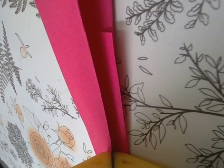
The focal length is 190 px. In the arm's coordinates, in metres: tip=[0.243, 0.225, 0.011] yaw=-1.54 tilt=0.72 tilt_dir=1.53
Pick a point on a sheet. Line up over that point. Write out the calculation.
Sheet: pixel (76, 48)
Spot straight below the gripper: (118, 157)
Offset right in the picture ≈ -0.018 m
Offset up in the picture ≈ 0.055 m
Picture right, in the arm's axes = (cos(yaw), sin(yaw)) = (cos(-1.54), sin(-1.54)) = (0.031, -1.000)
Picture up, in the arm's axes = (-sin(yaw), cos(yaw)) = (1.000, 0.031)
Move = offset right × picture right + offset up × picture up = -0.018 × (0.031, -1.000) + 0.055 × (1.000, 0.031) = (0.054, 0.020) m
Goal = tip + move = (0.243, 0.225) + (0.054, 0.020) = (0.297, 0.245) m
Length of the move = √(0.054² + 0.020²) = 0.058 m
Lined up already (within 0.02 m)? 0.058 ≥ 0.02, so no
